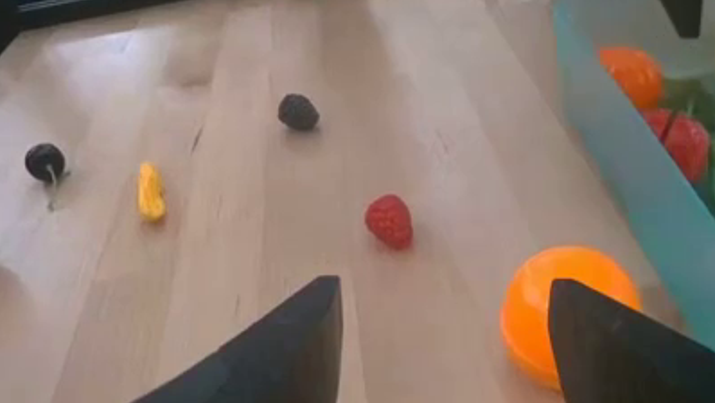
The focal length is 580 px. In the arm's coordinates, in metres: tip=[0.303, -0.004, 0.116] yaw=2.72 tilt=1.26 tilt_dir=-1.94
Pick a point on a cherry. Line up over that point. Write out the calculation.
Cherry: at (45, 162)
Where the gripper would land: below the image
Error right in the image ~ -0.264 m
Error up in the image ~ 0.246 m
Image right, in the arm's axes = (cos(yaw), sin(yaw)) = (cos(2.72), sin(2.72)) = (-0.912, 0.409)
Image up, in the arm's axes = (-sin(yaw), cos(yaw)) = (-0.409, -0.912)
Move = error right * image right + error up * image up = -0.264 * (-0.912, 0.409) + 0.246 * (-0.409, -0.912) = (0.140, -0.332) m
New position = tip + move = (0.303, -0.004) + (0.140, -0.332) = (0.443, -0.336) m
Length of the move = sqrt(0.140**2 + (-0.332)**2) = 0.360 m
Already lined up (within 0.02 m)? 0.360 >= 0.02, so no
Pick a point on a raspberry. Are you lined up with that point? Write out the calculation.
Raspberry: at (388, 220)
Where the gripper would land: below the image
Error right in the image ~ -0.031 m
Error up in the image ~ 0.158 m
Image right, in the arm's axes = (cos(yaw), sin(yaw)) = (cos(2.72), sin(2.72)) = (-0.912, 0.409)
Image up, in the arm's axes = (-sin(yaw), cos(yaw)) = (-0.409, -0.912)
Move = error right * image right + error up * image up = -0.031 * (-0.912, 0.409) + 0.158 * (-0.409, -0.912) = (-0.036, -0.157) m
New position = tip + move = (0.303, -0.004) + (-0.036, -0.157) = (0.267, -0.161) m
Length of the move = sqrt((-0.036)**2 + (-0.157)**2) = 0.161 m
Lined up (within 0.02 m)? 0.161 >= 0.02, so no
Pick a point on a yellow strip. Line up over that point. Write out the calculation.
Yellow strip: at (148, 188)
Where the gripper would land: below the image
Error right in the image ~ -0.183 m
Error up in the image ~ 0.214 m
Image right, in the arm's axes = (cos(yaw), sin(yaw)) = (cos(2.72), sin(2.72)) = (-0.912, 0.409)
Image up, in the arm's axes = (-sin(yaw), cos(yaw)) = (-0.409, -0.912)
Move = error right * image right + error up * image up = -0.183 * (-0.912, 0.409) + 0.214 * (-0.409, -0.912) = (0.079, -0.270) m
New position = tip + move = (0.303, -0.004) + (0.079, -0.270) = (0.382, -0.274) m
Length of the move = sqrt(0.079**2 + (-0.270)**2) = 0.281 m
Already lined up (within 0.02 m)? 0.281 >= 0.02, so no
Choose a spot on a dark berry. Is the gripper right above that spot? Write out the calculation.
Dark berry: at (299, 112)
Where the gripper would land: below the image
Error right in the image ~ -0.092 m
Error up in the image ~ 0.270 m
Image right, in the arm's axes = (cos(yaw), sin(yaw)) = (cos(2.72), sin(2.72)) = (-0.912, 0.409)
Image up, in the arm's axes = (-sin(yaw), cos(yaw)) = (-0.409, -0.912)
Move = error right * image right + error up * image up = -0.092 * (-0.912, 0.409) + 0.270 * (-0.409, -0.912) = (-0.027, -0.284) m
New position = tip + move = (0.303, -0.004) + (-0.027, -0.284) = (0.276, -0.288) m
Length of the move = sqrt((-0.027)**2 + (-0.284)**2) = 0.285 m
Lined up (within 0.02 m)? 0.285 >= 0.02, so no
